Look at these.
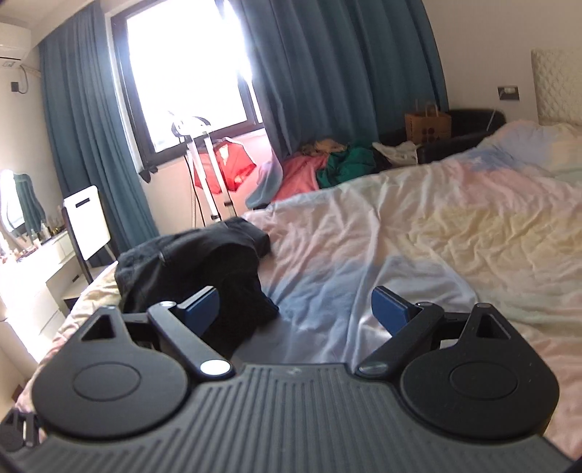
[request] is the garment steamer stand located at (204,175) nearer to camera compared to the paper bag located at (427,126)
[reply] yes
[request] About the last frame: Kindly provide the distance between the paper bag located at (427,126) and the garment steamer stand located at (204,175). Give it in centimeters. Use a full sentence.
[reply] The 3D distance between the paper bag located at (427,126) and the garment steamer stand located at (204,175) comes to 139 cm.
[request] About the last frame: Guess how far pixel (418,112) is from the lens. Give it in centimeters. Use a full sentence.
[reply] The range from the camera to pixel (418,112) is 159 cm.
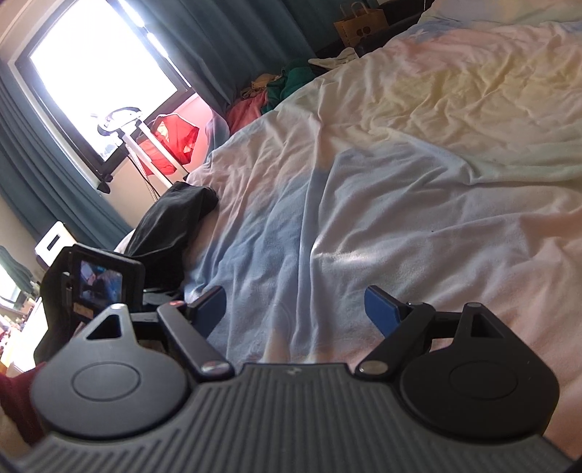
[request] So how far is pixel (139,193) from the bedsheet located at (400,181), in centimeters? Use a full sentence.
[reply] In the real scene, pixel (139,193) and the bedsheet located at (400,181) are separated by 185 cm, point to point.
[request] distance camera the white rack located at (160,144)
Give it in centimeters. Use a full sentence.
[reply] In camera coordinates, the white rack located at (160,144) has a depth of 124 cm.
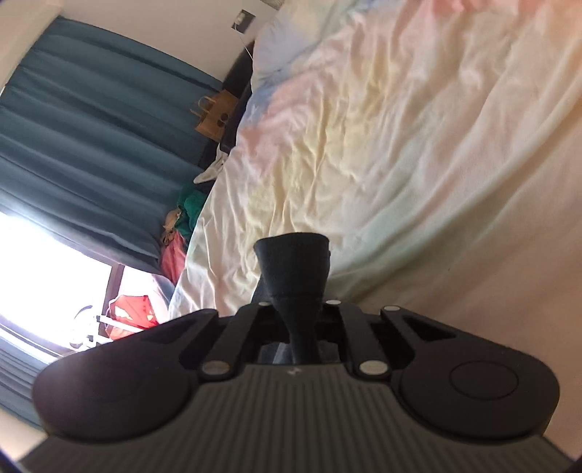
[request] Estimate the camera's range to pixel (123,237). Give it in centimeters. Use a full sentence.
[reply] As far as I can tell, pixel (123,237) is 136 cm from the camera.
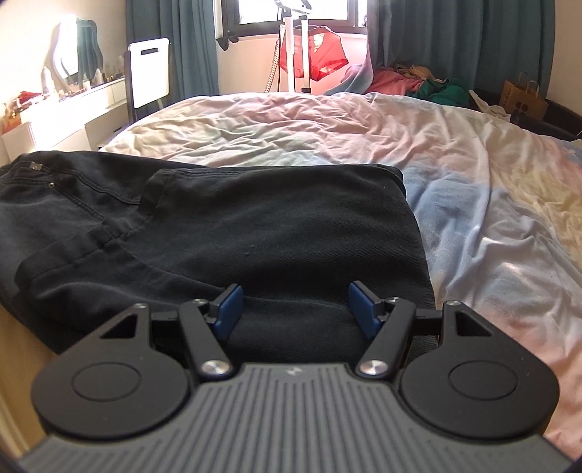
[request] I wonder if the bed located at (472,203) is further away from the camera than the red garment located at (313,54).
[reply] no
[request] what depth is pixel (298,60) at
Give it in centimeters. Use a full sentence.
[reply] Measured from the camera, pixel (298,60) is 123 cm away.
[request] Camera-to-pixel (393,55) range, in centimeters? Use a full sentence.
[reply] The distance from the camera to pixel (393,55) is 126 cm.
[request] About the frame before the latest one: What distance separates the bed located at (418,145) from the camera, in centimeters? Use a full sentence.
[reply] From where the picture was taken, the bed located at (418,145) is about 23 cm away.
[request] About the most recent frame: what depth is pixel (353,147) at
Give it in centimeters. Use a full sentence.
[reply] The distance between the lens and pixel (353,147) is 44 cm.
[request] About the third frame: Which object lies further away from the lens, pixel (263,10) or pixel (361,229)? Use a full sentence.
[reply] Of the pair pixel (263,10) and pixel (361,229), the one farther out is pixel (263,10).
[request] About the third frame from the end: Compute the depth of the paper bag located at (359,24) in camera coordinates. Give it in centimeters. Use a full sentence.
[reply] Relative to the camera, the paper bag located at (359,24) sits at a depth of 125 cm.
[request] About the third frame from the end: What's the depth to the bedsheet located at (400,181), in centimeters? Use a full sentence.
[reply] The range from the camera to the bedsheet located at (400,181) is 26 cm.
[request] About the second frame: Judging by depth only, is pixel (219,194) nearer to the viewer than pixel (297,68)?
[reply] yes
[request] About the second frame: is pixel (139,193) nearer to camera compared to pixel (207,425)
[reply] no
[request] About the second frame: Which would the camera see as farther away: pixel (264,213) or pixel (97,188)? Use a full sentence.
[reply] Between pixel (97,188) and pixel (264,213), the one that lies farther from the camera is pixel (97,188).
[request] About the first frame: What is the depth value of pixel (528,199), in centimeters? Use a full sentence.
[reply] The camera sees pixel (528,199) at a depth of 49 cm.
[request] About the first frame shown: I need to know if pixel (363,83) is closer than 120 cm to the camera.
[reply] no
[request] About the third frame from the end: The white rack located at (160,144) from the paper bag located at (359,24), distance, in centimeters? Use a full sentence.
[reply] The distance of the white rack located at (160,144) from the paper bag located at (359,24) is about 133 cm.
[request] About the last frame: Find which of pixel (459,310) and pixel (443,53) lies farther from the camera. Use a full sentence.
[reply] Given pixel (459,310) and pixel (443,53), the farther one from the lens is pixel (443,53).
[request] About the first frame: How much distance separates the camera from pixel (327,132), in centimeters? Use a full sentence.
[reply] Seen from the camera, pixel (327,132) lies at a depth of 173 cm.
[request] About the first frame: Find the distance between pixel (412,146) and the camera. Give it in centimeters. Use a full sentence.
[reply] Looking through the camera, pixel (412,146) is about 156 cm away.
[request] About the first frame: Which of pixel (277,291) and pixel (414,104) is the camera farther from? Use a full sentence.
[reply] Depth comparison of pixel (277,291) and pixel (414,104): the farther is pixel (414,104).
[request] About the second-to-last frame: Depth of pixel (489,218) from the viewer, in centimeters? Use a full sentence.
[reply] Pixel (489,218) sits 15 cm from the camera.
